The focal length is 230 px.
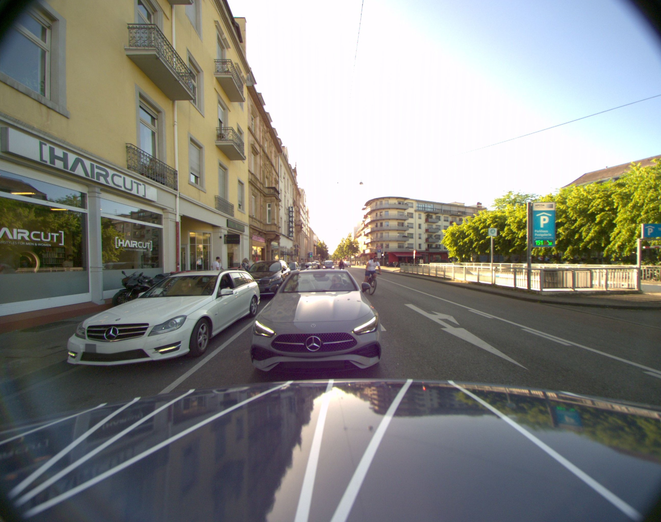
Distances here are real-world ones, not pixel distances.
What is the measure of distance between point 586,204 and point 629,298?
44.6ft

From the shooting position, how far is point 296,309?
3617 millimetres

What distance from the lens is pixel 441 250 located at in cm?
6650

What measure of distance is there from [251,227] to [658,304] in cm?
2138

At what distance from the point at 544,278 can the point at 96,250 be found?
15666 mm

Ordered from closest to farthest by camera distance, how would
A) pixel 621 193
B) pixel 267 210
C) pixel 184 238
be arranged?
pixel 184 238 → pixel 621 193 → pixel 267 210

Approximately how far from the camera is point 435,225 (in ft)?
221

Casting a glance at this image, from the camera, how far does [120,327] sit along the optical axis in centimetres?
343

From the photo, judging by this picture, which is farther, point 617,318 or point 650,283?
point 650,283

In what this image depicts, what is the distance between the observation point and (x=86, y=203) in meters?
6.56

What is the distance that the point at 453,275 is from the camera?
16409mm

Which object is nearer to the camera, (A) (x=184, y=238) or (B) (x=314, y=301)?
(B) (x=314, y=301)

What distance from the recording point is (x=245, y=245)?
59.9 feet

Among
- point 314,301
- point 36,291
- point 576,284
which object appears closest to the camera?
point 314,301

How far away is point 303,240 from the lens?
57.4 m

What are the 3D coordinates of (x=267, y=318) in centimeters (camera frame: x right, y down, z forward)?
(-93, 81, 340)

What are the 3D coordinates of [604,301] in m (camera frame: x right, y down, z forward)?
(10.02, 1.39, 8.54)

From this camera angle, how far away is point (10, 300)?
5.03 metres

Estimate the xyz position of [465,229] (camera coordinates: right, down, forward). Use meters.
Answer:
(17.95, -4.62, 31.27)

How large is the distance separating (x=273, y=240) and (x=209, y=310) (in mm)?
22008

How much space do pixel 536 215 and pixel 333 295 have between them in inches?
419

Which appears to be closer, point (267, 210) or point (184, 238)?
point (184, 238)

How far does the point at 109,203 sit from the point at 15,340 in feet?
14.1
